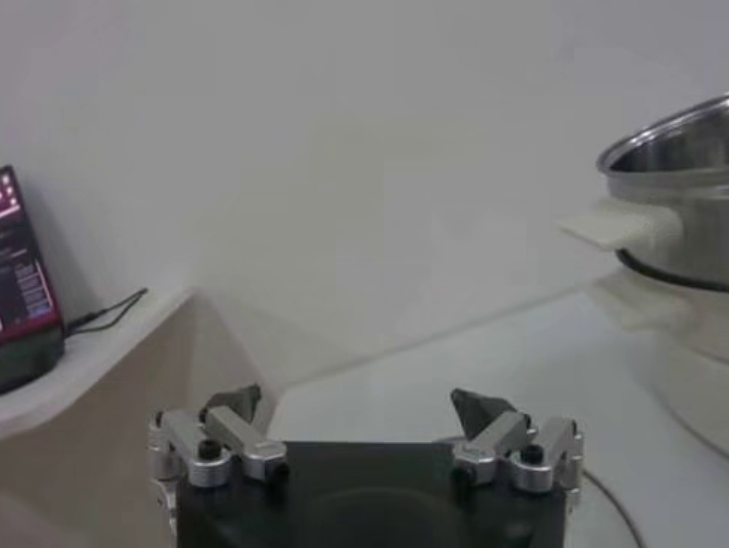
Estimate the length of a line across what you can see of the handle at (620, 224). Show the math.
True size ~ 8.5 cm
Edge pixels: (558, 224), (682, 224)
Size in the image = 682 - 558 = 124 px
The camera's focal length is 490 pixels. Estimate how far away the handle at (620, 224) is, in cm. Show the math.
Distance from the camera = focal length * true size / size in the image = 490 * 8.5 / 124 = 33.6 cm
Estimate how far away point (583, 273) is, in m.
0.682
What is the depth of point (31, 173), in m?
0.719
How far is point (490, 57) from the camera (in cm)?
62.3
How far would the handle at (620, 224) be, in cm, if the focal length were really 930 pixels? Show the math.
Distance from the camera = focal length * true size / size in the image = 930 * 8.5 / 124 = 63.8 cm
